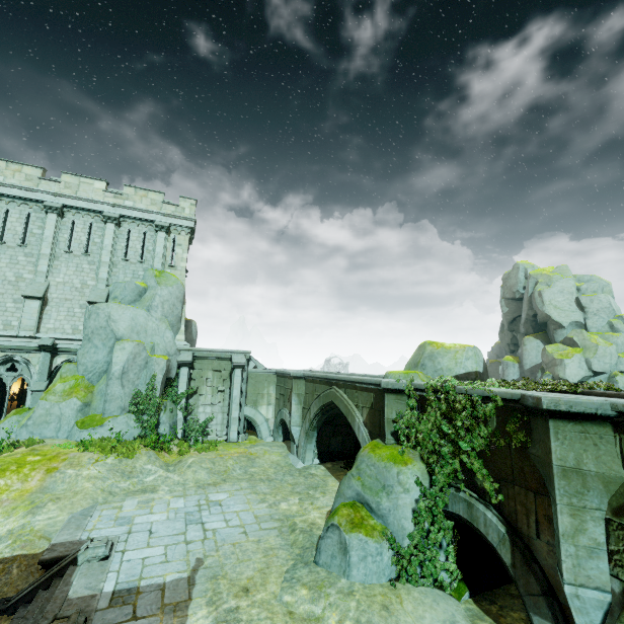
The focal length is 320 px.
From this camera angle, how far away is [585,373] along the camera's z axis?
105 feet

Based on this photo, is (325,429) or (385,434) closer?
(385,434)

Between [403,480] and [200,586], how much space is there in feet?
18.7

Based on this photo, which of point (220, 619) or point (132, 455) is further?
point (132, 455)

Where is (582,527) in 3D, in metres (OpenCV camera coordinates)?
(4.62, 3.68, 5.65)

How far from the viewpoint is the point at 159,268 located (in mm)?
22045

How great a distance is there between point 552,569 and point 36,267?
26218mm

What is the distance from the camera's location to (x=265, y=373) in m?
23.8

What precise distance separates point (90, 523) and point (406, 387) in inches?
446

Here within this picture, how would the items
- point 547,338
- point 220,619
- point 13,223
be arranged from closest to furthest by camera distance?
point 220,619
point 13,223
point 547,338

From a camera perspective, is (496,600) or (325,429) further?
(325,429)

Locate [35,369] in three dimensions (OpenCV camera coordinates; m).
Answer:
(-16.07, 3.34, 18.67)

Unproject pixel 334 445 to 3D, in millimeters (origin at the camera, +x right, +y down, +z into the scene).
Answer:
(1286, 7643, 18690)

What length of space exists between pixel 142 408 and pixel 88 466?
14.5ft

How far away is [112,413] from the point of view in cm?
1761

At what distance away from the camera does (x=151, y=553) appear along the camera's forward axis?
9225mm

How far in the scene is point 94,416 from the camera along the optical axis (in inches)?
693

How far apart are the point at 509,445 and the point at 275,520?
8368mm

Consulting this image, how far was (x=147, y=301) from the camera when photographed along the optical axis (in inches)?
806

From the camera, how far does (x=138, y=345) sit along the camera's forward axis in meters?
18.4

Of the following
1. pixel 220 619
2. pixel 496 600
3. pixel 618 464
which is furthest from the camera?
pixel 496 600

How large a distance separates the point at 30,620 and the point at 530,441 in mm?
11658

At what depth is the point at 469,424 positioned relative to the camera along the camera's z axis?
805 cm
